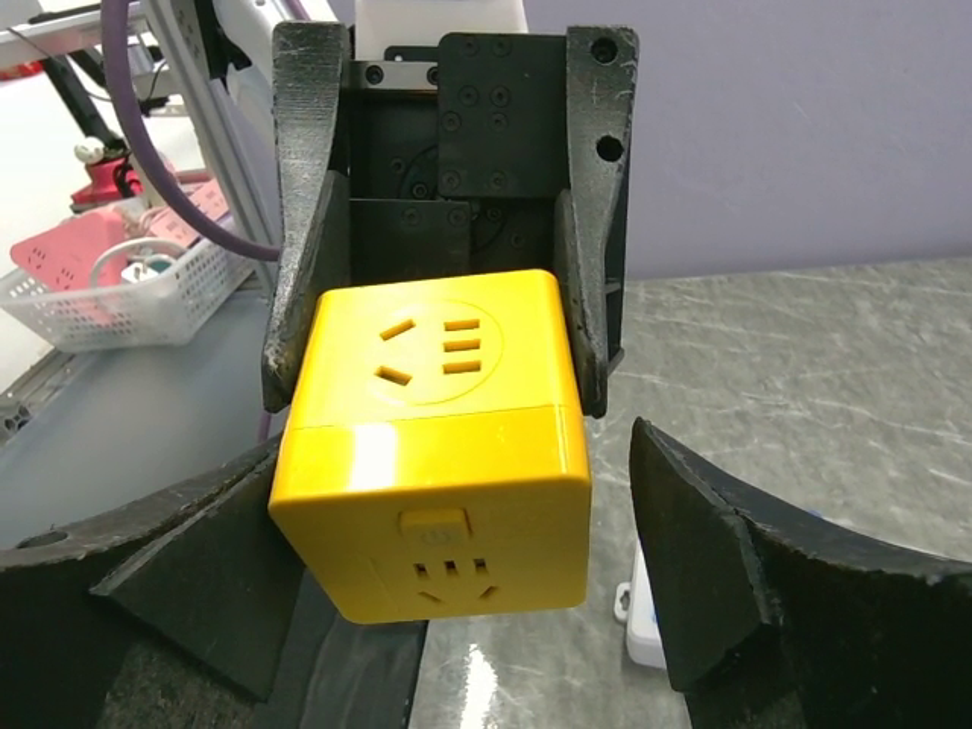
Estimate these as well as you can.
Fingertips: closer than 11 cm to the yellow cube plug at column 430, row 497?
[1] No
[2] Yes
[2] Yes
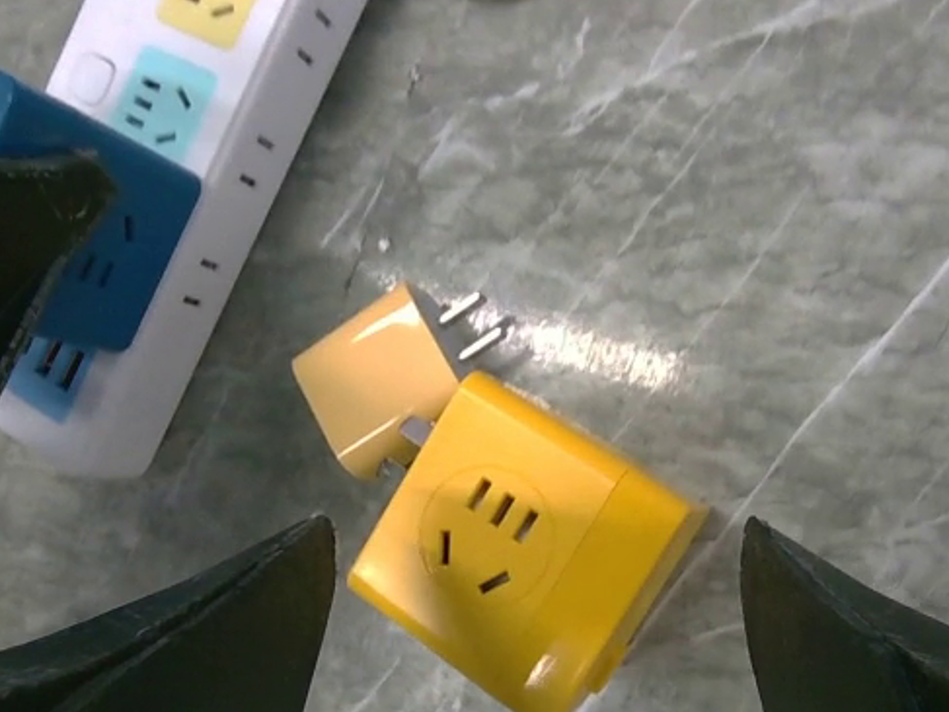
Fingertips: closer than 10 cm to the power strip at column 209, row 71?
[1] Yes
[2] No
[2] No
